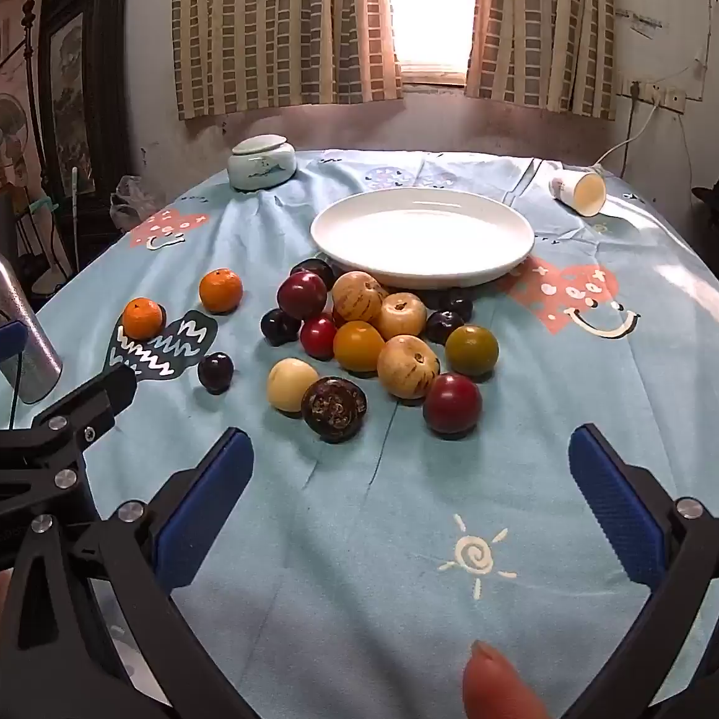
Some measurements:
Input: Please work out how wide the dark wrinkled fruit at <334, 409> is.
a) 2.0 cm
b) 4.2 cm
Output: b
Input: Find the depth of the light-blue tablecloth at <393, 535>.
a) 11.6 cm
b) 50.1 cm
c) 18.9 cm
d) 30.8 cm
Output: c
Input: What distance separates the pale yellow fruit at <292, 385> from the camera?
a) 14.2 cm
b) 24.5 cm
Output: b
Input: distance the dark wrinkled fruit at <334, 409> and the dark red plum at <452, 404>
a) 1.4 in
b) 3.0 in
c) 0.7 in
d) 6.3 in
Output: b
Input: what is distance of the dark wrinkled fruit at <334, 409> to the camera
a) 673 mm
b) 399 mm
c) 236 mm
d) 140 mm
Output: c
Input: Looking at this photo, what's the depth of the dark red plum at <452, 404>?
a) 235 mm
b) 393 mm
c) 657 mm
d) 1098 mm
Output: a
